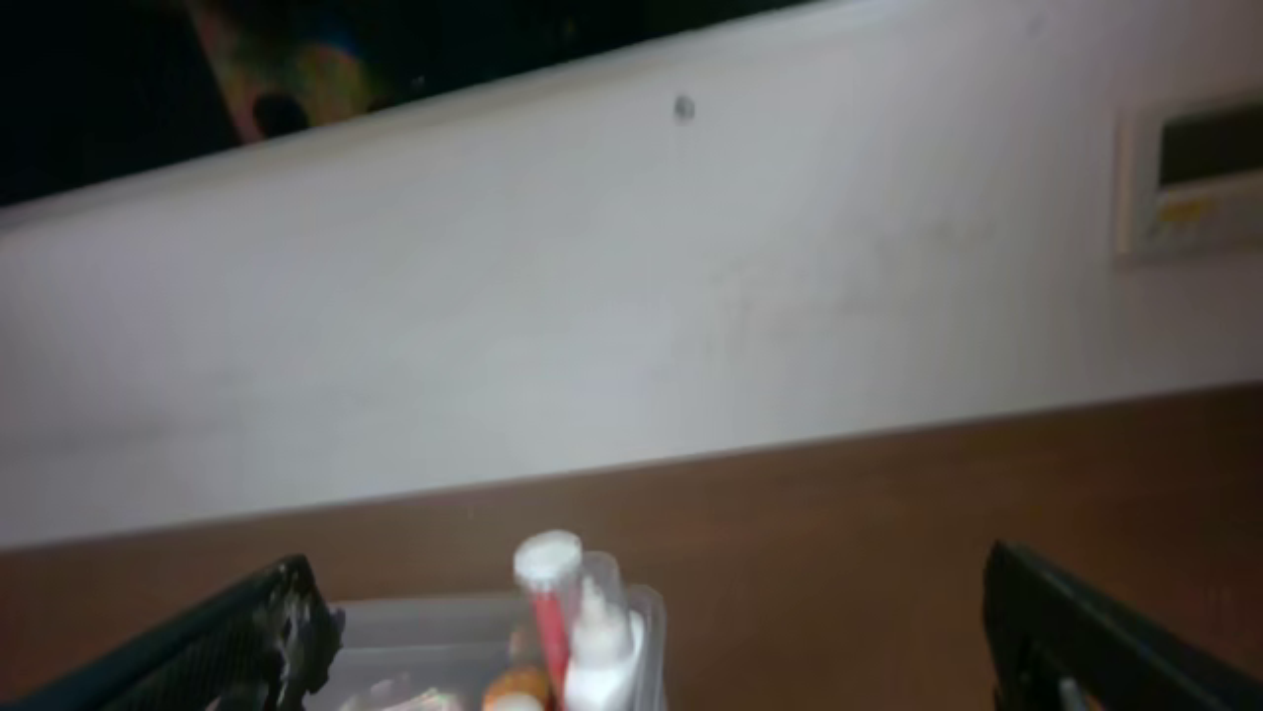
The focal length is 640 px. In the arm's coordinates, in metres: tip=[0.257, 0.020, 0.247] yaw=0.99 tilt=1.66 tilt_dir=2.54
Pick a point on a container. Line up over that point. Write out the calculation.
Container: pixel (423, 644)
Going straight down, the gripper lands: below the image
Error right in the image ~ -0.162 m
Error up in the image ~ 0.216 m
Image right, in the arm's axes = (cos(yaw), sin(yaw)) = (cos(0.99), sin(0.99)) = (0.549, 0.836)
Image up, in the arm's axes = (-sin(yaw), cos(yaw)) = (-0.836, 0.549)
Move = error right * image right + error up * image up = -0.162 * (0.549, 0.836) + 0.216 * (-0.836, 0.549) = (-0.270, -0.017) m
Goal = tip + move = (0.257, 0.020) + (-0.270, -0.017) = (-0.013, 0.003) m
Length of the move = sqrt((-0.270)**2 + (-0.017)**2) = 0.271 m
Lined up already (within 0.02 m)? 0.271 >= 0.02, so no
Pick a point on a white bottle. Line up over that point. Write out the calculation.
White bottle: pixel (606, 632)
Going straight down, the gripper lands: below the image
Error right in the image ~ -0.038 m
Error up in the image ~ 0.147 m
Image right, in the arm's axes = (cos(yaw), sin(yaw)) = (cos(0.99), sin(0.99)) = (0.549, 0.836)
Image up, in the arm's axes = (-sin(yaw), cos(yaw)) = (-0.836, 0.549)
Move = error right * image right + error up * image up = -0.038 * (0.549, 0.836) + 0.147 * (-0.836, 0.549) = (-0.144, 0.049) m
Goal = tip + move = (0.257, 0.020) + (-0.144, 0.049) = (0.113, 0.069) m
Length of the move = sqrt((-0.144)**2 + 0.049**2) = 0.152 m
Lined up already (within 0.02 m)? 0.152 >= 0.02, so no
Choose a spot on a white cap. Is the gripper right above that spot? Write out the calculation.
White cap: pixel (549, 552)
Going straight down, the gripper lands: below the image
Error right in the image ~ -0.062 m
Error up in the image ~ 0.180 m
Image right, in the arm's axes = (cos(yaw), sin(yaw)) = (cos(0.99), sin(0.99)) = (0.549, 0.836)
Image up, in the arm's axes = (-sin(yaw), cos(yaw)) = (-0.836, 0.549)
Move = error right * image right + error up * image up = -0.062 * (0.549, 0.836) + 0.180 * (-0.836, 0.549) = (-0.185, 0.047) m
Goal = tip + move = (0.257, 0.020) + (-0.185, 0.047) = (0.072, 0.067) m
Length of the move = sqrt((-0.185)**2 + 0.047**2) = 0.191 m
Lined up (within 0.02 m)? 0.191 >= 0.02, so no
